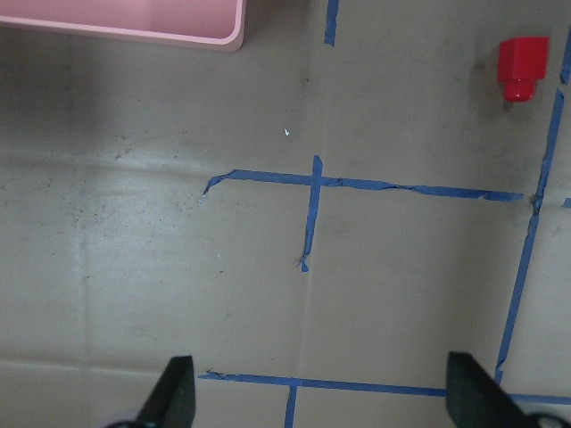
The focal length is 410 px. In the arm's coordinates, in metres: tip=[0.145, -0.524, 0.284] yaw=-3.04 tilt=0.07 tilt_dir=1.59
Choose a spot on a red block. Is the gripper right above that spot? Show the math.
Red block: pixel (522, 64)
Going straight down, the gripper lands at: (300, 224)
Error right in the image ≈ 0.207 m
Error up in the image ≈ 0.155 m
Image right, in the arm's axes = (cos(yaw), sin(yaw)) = (cos(-3.04), sin(-3.04)) = (-0.995, -0.101)
Image up, in the arm's axes = (-sin(yaw), cos(yaw)) = (0.101, -0.995)
Move = error right * image right + error up * image up = 0.207 * (-0.995, -0.101) + 0.155 * (0.101, -0.995) = (-0.190, -0.175) m
Target = tip + move = (0.145, -0.524) + (-0.190, -0.175) = (-0.045, -0.699) m
Length of the move = sqrt((-0.190)^2 + (-0.175)^2) = 0.258 m
Lined up (within 0.02 m)? 0.258 >= 0.02, so no
